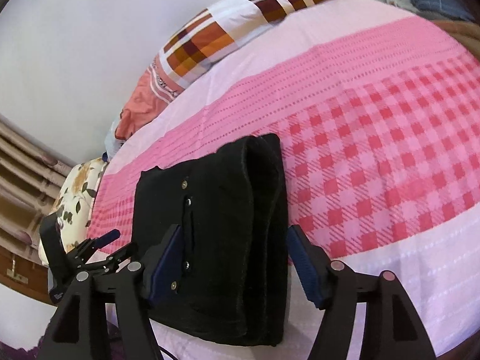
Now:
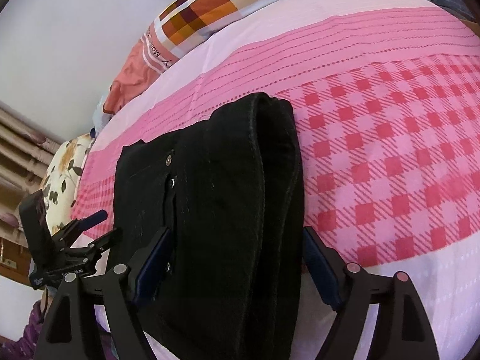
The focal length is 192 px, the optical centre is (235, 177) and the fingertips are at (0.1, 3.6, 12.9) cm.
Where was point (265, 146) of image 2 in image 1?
[256, 172]
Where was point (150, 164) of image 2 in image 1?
[169, 188]
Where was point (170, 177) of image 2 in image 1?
[187, 198]
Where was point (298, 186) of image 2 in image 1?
[281, 199]
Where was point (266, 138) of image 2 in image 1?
[256, 167]
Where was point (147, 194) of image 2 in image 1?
[167, 210]
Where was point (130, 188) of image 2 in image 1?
[150, 207]
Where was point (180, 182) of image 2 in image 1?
[196, 201]
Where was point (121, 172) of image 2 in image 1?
[141, 194]
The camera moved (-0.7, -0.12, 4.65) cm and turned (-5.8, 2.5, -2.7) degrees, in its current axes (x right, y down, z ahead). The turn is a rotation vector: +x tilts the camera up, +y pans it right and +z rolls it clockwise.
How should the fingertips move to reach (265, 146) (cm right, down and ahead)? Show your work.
Match in image 1: (256, 172)
Lens distortion: small
With the camera's turn undone = (256, 172) rotated by (5.8, -2.5, 2.7) degrees = (248, 153)
Disparity in x = 248 - 265 = -17 px
Pixels from centre = 248 - 235 = 13 px
Depth = (focal length * move right - pixels from centre * move ahead) / disparity = (192 * (-0.7) - 13 * 4.65) / (-17) = (-134.4 - 60.45) / (-17) = -194.85 / (-17) = 11.5 cm
Right of the camera = (x - centre x) * depth / focal length = (265 - 235) * 11.5 / 192 = 1.8 cm
Down from the camera = (y - centre y) * depth / focal length = (146 - 177) * 11.5 / 192 = -1.9 cm
Offset = (right, down, depth) - fingertips = (1.8, -1.9, 11.5) - (0.1, 3.6, 12.9) = (1.7, -5.5, -1.4) cm
Would the fingertips close on that exact spot? no
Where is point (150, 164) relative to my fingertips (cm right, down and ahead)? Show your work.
Match in image 1: (169, 188)
Lens distortion: small
With the camera's turn undone = (169, 188) rotated by (5.8, -2.5, 2.7) degrees = (159, 165)
Disparity in x = 159 - 150 = 9 px, too small to triangulate
Estimated depth: about 18.2 cm
Right of the camera: about -8.6 cm
Down from the camera: about -1.3 cm
Offset = (right, down, depth) - fingertips = (-8.6, -1.3, 18.2) - (0.1, 3.6, 12.9) = (-8.7, -4.9, 5.3) cm
Would the fingertips close on that exact spot? no
